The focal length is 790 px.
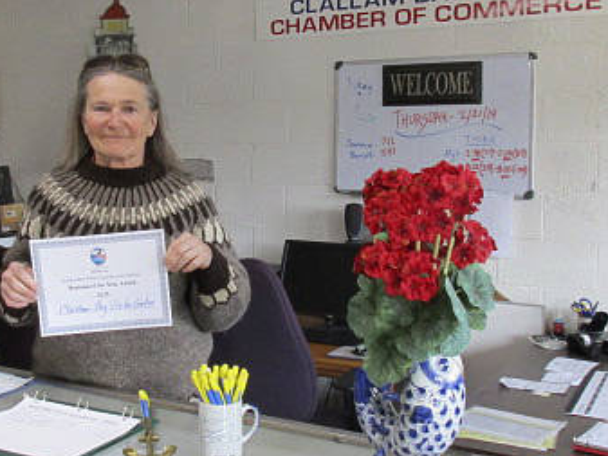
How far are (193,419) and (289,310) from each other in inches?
40.9

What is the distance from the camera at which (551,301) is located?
11.1 ft

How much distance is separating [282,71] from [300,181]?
56cm

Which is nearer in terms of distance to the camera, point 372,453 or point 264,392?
point 372,453

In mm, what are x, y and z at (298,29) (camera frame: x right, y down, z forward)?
(-29, -972, 3831)

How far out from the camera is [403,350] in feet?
3.18

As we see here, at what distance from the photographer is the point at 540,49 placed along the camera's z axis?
11.0ft

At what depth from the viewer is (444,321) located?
97 centimetres

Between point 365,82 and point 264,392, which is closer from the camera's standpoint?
point 264,392

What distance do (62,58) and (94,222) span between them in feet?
9.94

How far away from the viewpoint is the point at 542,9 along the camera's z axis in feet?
10.9

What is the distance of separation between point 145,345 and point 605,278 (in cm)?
221

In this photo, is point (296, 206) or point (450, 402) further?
point (296, 206)

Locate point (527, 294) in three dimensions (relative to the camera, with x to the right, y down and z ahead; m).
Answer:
(0.95, 0.28, 3.43)

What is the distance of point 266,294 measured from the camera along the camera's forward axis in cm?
235

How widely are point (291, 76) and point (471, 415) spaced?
2243mm

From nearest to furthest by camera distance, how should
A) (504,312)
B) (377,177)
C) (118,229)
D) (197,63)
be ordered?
(377,177)
(118,229)
(504,312)
(197,63)

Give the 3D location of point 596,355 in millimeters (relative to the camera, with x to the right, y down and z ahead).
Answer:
(1040, 455, 2911)

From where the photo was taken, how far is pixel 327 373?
117 inches

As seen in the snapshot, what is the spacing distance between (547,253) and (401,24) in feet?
3.95

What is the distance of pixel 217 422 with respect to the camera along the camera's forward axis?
1.18 m

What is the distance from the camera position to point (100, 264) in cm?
154

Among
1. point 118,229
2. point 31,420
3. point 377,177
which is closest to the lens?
point 377,177
